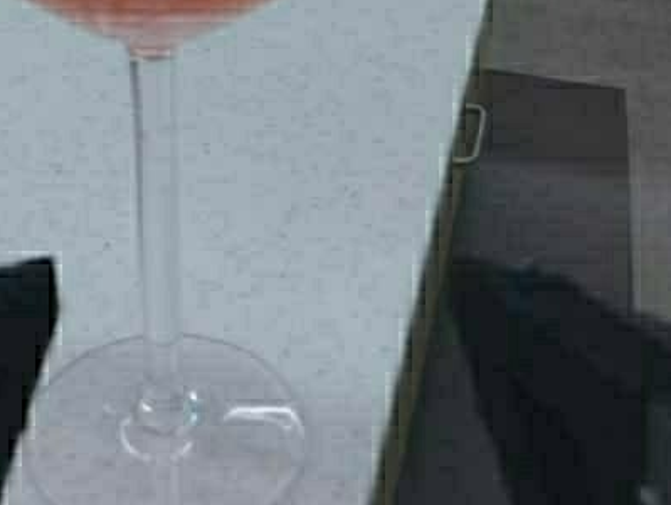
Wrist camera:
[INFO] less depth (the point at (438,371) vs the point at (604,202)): the point at (438,371)
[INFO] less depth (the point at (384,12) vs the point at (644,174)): the point at (384,12)
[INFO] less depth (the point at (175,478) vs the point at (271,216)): the point at (175,478)
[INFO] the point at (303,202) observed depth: 37.6 centimetres
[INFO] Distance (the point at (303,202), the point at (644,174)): 189.8 centimetres
